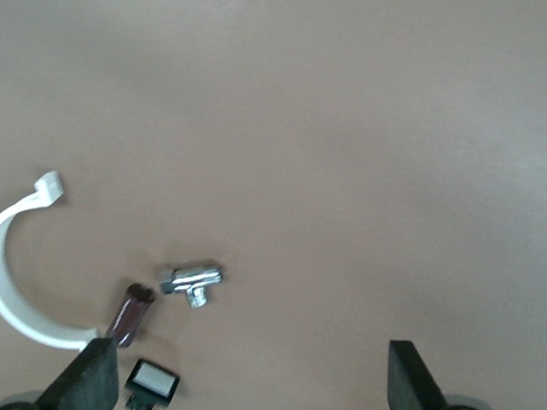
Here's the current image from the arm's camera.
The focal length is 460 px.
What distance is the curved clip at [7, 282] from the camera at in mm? 480
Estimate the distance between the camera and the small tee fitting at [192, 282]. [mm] 449
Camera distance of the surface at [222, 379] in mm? 504
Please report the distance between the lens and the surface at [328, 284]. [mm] 458
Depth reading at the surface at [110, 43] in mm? 399
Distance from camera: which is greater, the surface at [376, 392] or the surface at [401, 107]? surface at [376, 392]
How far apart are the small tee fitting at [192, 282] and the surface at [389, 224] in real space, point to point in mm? 197
